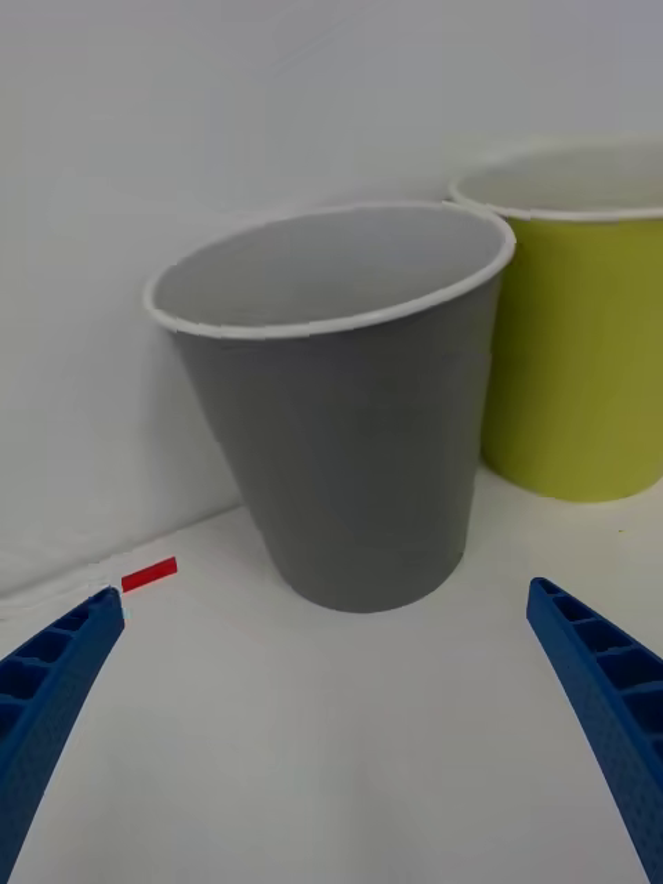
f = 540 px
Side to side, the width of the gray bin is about 6.6 inches.
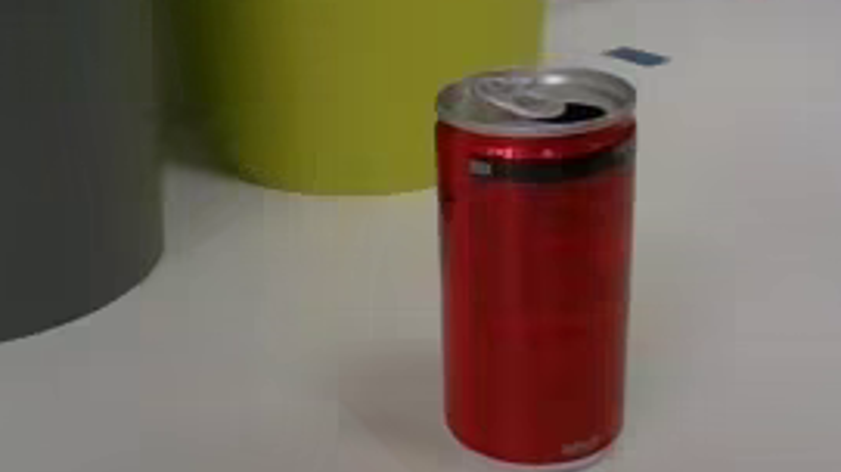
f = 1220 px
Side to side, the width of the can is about 1.9 inches.
